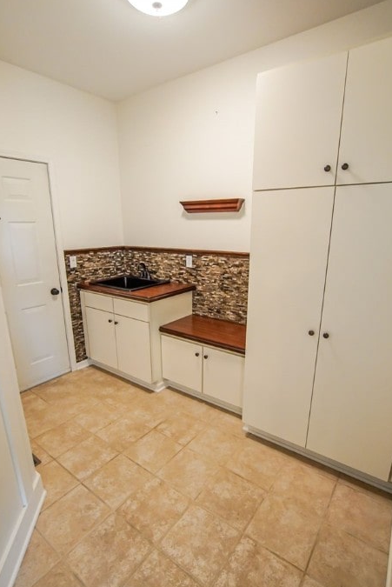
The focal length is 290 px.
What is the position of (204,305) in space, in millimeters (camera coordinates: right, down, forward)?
(83, 124, 2794)

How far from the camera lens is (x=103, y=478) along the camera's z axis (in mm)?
1699

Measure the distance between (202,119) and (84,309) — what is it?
2.14 metres

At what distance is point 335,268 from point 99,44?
2.28m

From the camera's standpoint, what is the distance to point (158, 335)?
253 cm

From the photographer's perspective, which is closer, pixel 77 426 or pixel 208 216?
pixel 77 426

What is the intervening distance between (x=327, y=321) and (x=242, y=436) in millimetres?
1075

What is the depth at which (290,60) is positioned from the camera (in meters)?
2.10

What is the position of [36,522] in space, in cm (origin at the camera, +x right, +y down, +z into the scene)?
(-83, 118, 143)

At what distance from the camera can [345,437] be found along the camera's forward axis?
168cm

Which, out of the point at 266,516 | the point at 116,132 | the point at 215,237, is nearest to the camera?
the point at 266,516

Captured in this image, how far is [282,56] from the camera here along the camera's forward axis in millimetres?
2123

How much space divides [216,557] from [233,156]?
2649mm

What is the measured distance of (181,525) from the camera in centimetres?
143

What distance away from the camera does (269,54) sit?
2168 millimetres

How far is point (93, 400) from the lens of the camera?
8.20 ft

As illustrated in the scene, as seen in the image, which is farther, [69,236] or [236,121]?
[69,236]

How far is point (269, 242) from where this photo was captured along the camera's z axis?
1720mm

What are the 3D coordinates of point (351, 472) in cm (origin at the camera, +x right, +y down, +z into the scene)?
(95, 110, 173)

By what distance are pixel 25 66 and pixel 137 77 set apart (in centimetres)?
90

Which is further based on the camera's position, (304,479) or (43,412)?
(43,412)

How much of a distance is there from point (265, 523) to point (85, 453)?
3.94 ft

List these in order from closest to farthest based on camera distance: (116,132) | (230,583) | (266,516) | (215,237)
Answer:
1. (230,583)
2. (266,516)
3. (215,237)
4. (116,132)
